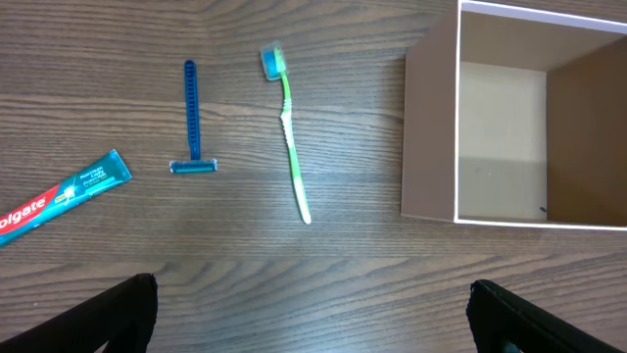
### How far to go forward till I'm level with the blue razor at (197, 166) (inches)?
about 8.2 in

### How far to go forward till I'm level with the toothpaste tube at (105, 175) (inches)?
about 7.7 in

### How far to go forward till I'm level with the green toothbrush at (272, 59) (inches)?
about 10.8 in

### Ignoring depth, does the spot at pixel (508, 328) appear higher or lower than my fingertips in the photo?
lower

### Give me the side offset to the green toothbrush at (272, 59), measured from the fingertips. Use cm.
left by 4.2 cm

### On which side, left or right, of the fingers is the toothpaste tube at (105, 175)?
left

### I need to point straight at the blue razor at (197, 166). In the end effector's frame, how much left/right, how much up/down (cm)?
left by 11.2 cm, down by 5.3 cm

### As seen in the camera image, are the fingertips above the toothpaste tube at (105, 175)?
no

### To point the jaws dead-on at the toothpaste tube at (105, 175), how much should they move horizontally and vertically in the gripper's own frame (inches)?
left by 7.7 in, down by 2.2 in

